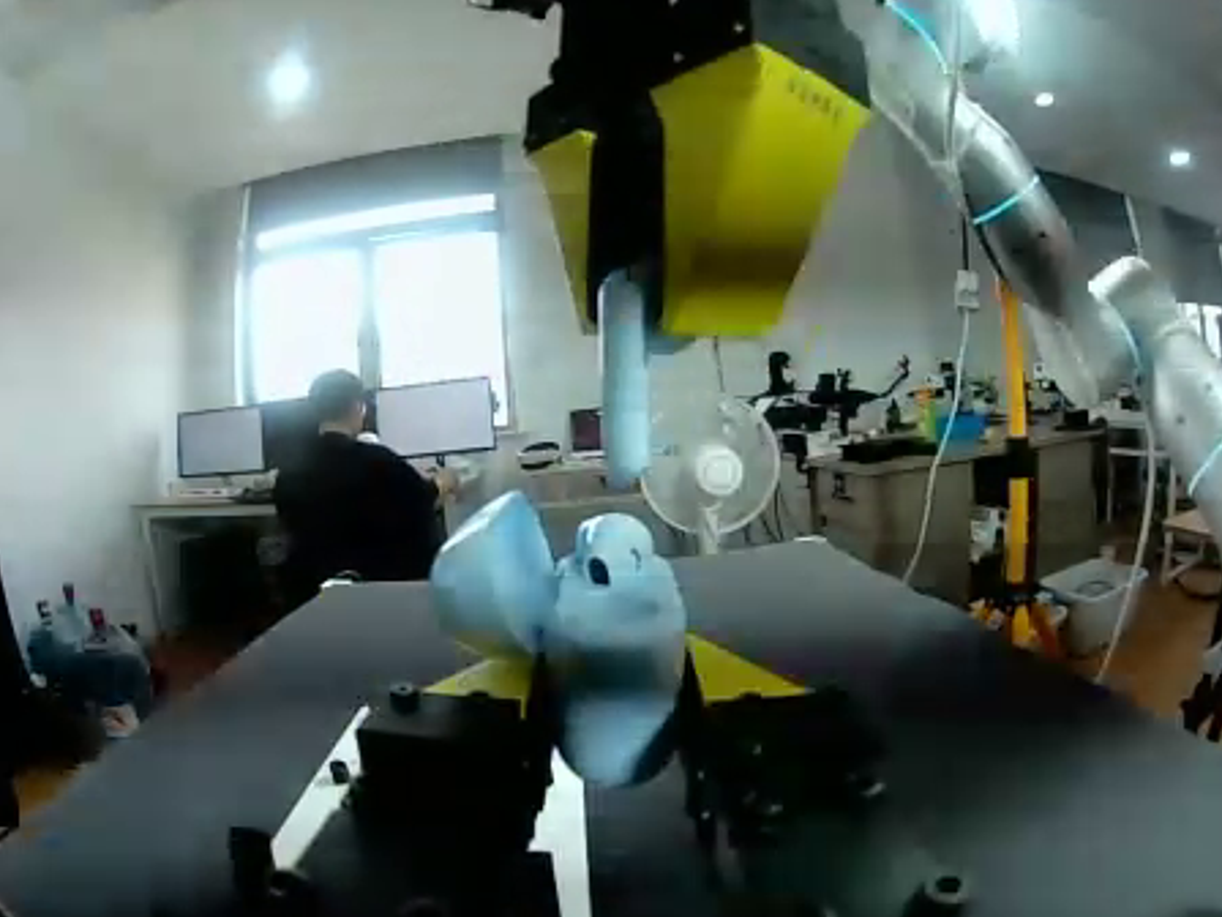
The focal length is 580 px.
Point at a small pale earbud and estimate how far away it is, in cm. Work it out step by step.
Pixel: (620, 380)
Edges: (621, 269), (629, 487)
Span in the image = sqrt((629 - 621)^2 + (487 - 269)^2) = 218 px
True span: about 3.4 cm
Distance = focal length * true span / span in the image = 580 * 3.4 / 218 = 9.0 cm
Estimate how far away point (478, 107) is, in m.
2.483
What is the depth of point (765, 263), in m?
0.073
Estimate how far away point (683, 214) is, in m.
0.069
